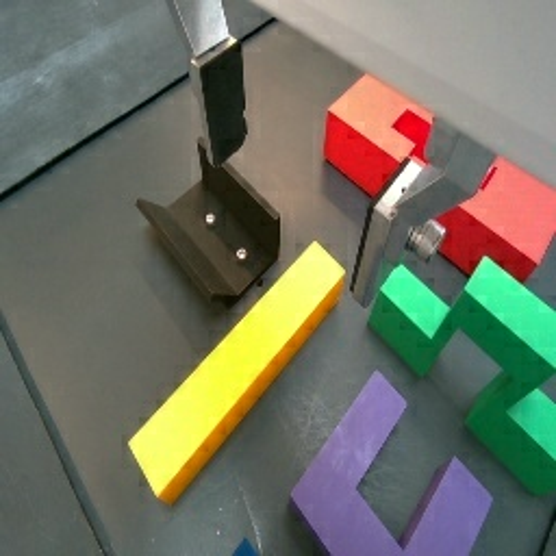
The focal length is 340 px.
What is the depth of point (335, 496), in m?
0.231
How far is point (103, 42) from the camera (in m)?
0.433
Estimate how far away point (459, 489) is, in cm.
23.3
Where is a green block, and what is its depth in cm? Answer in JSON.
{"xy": [513, 418], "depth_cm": 24.0}
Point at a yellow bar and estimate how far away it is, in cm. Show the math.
Pixel: (174, 444)
Endpoints: (213, 350), (263, 391)
Apparent size = √((263 - 213)² + (391 - 350)²) = 65 px
True size ≈ 5.0 cm
Distance from the camera = focal length · true size / apparent size = 340 · 5.0 / 65 = 26.2 cm
